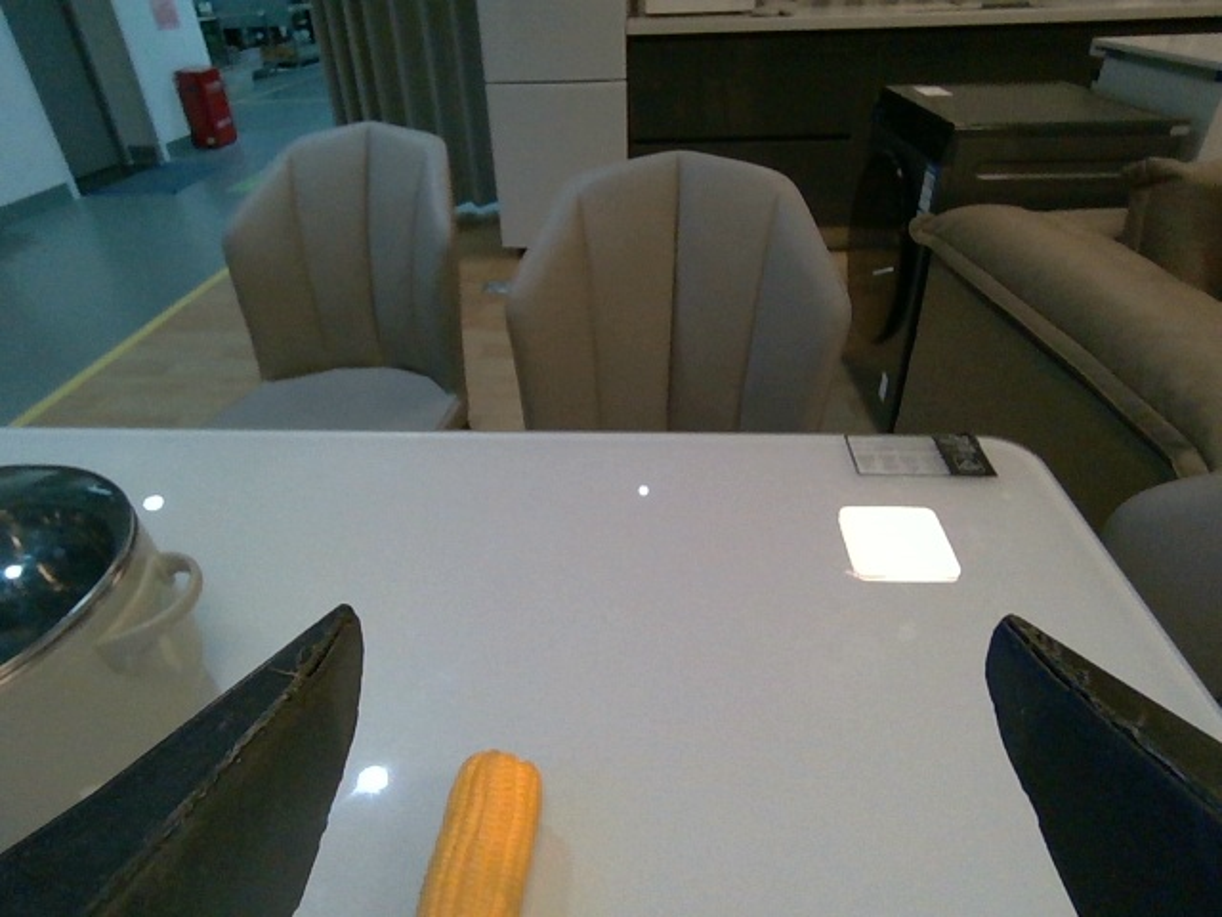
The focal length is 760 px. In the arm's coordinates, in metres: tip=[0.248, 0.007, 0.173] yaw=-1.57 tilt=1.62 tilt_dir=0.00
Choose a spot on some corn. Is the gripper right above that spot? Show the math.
Corn: at (485, 841)
Spot straight below the gripper: below the picture
Error right in the picture ≈ -0.079 m
Error up in the picture ≈ 0.174 m
Picture right, in the arm's axes = (cos(yaw), sin(yaw)) = (cos(-1.57), sin(-1.57)) = (0.001, -1.000)
Picture up, in the arm's axes = (-sin(yaw), cos(yaw)) = (1.000, 0.001)
Move = error right × picture right + error up × picture up = -0.079 × (0.001, -1.000) + 0.174 × (1.000, 0.001) = (0.174, 0.079) m
Target = tip + move = (0.248, 0.007) + (0.174, 0.079) = (0.422, 0.086) m
Distance to move = √(0.174² + 0.079²) = 0.191 m
Lined up (within 0.02 m)? 0.191 ≥ 0.02, so no
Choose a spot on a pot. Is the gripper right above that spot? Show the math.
Pot: at (104, 673)
Spot straight below the gripper: below the picture
Error right in the picture ≈ -0.283 m
Error up in the picture ≈ 0.225 m
Picture right, in the arm's axes = (cos(yaw), sin(yaw)) = (cos(-1.57), sin(-1.57)) = (0.001, -1.000)
Picture up, in the arm's axes = (-sin(yaw), cos(yaw)) = (1.000, 0.001)
Move = error right × picture right + error up × picture up = -0.283 × (0.001, -1.000) + 0.225 × (1.000, 0.001) = (0.225, 0.283) m
Target = tip + move = (0.248, 0.007) + (0.225, 0.283) = (0.473, 0.290) m
Distance to move = √(0.225² + 0.283²) = 0.362 m
Lined up (within 0.02 m)? 0.362 ≥ 0.02, so no
